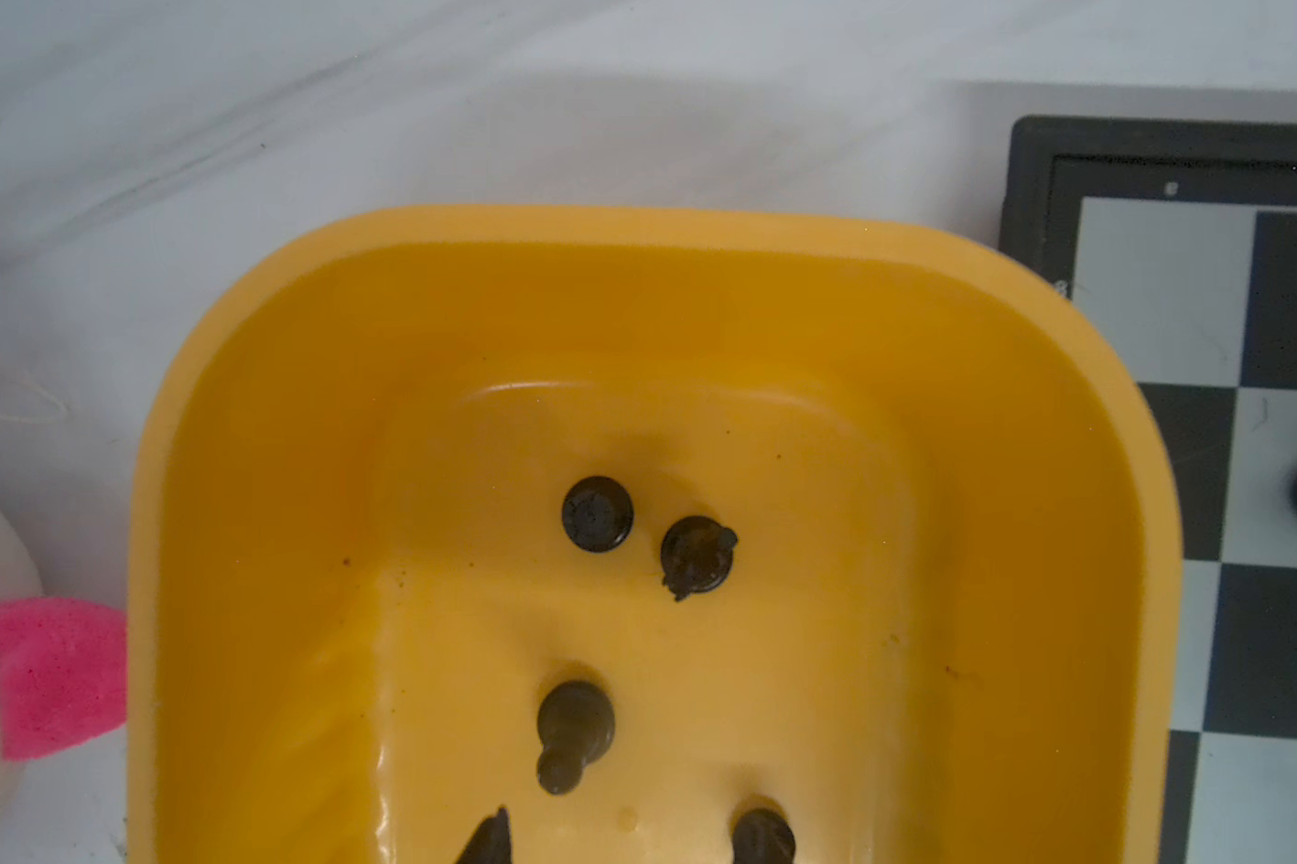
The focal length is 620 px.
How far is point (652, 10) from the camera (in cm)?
15.5
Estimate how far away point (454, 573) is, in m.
0.161
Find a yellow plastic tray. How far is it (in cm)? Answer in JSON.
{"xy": [830, 383], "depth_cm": 14.4}
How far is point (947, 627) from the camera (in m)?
0.141
